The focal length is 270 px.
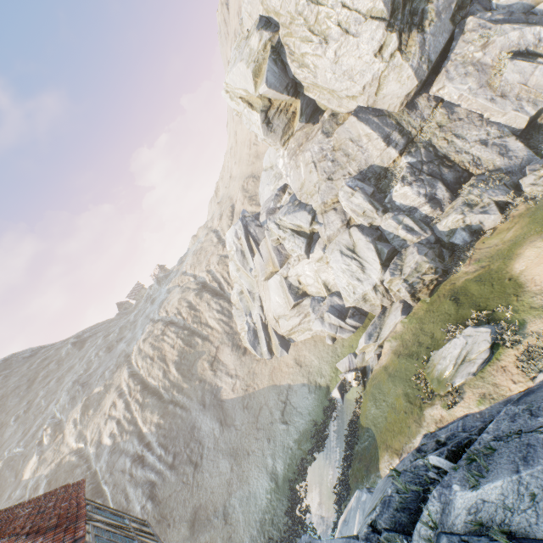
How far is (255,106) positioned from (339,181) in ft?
37.6

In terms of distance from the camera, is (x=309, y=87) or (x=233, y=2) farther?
(x=233, y=2)

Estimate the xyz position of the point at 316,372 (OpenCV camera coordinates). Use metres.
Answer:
(3.85, 8.61, 23.05)

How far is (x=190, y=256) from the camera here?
2362 inches

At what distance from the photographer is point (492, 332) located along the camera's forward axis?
11828mm

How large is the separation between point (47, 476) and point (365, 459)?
43.9m

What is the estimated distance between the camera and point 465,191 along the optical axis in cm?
1712

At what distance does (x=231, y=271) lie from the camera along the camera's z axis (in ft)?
123

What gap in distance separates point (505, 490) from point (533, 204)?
1654 centimetres

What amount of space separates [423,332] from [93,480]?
39.7 m

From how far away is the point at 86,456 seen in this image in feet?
119

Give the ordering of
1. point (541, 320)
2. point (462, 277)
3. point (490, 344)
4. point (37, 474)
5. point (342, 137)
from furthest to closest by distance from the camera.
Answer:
point (37, 474)
point (342, 137)
point (462, 277)
point (490, 344)
point (541, 320)

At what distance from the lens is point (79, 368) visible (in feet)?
207

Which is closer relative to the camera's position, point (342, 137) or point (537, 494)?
point (537, 494)

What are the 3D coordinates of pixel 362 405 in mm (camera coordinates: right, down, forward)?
(5774, 8459, 17188)

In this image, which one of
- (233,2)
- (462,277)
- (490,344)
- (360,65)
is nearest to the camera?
(490,344)

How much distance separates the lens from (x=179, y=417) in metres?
31.3

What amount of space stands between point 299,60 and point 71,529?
91.6 feet

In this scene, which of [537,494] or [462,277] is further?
[462,277]

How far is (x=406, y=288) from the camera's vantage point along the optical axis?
56.4ft

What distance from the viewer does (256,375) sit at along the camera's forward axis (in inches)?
1127

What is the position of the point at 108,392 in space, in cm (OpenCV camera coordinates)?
(-2671, 1977, 4441)

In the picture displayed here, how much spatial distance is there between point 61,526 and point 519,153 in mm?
25984
